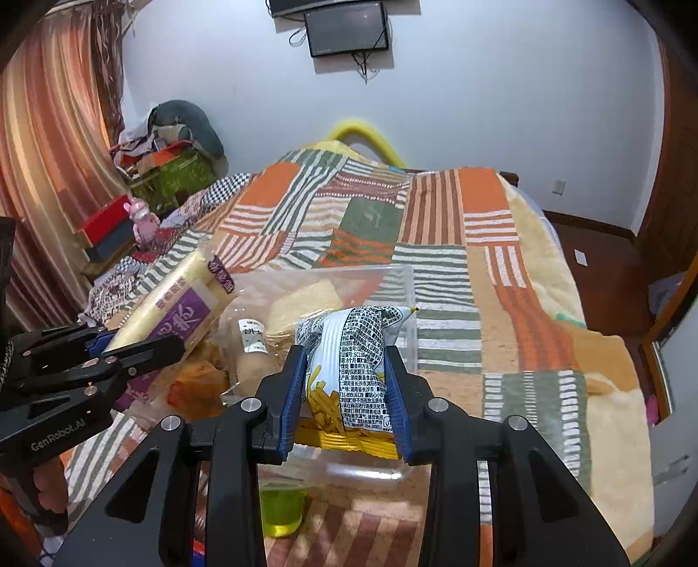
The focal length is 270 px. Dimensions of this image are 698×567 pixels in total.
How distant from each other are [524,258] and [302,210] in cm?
43.1

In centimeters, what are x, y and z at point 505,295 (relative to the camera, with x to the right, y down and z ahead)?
(21.0, 0.7, 29.9)

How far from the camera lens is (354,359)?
0.102 m

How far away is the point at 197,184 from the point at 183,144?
0.949 ft

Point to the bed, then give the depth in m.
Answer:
(364, 218), 0.496 m

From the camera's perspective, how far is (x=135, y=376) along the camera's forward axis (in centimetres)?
10.1

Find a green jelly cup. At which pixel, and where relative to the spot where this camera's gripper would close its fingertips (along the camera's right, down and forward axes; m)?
(279, 510), offset (-0.036, 0.087, -0.019)

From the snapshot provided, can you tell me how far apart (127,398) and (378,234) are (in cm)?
44.6

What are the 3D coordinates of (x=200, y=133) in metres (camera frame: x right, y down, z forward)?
(-0.876, -0.973, 1.309)

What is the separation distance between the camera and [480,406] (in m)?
0.172

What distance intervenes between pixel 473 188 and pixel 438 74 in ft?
3.232

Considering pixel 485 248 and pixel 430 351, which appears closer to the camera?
pixel 430 351

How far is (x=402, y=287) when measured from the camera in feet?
0.681

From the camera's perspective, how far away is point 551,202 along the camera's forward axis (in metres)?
1.242

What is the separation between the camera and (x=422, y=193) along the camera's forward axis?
0.548 m

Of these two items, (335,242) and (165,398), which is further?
(335,242)

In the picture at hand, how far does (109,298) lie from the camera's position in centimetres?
60.7

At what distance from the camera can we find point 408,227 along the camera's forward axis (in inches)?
19.30

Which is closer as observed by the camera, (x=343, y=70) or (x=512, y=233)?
(x=512, y=233)
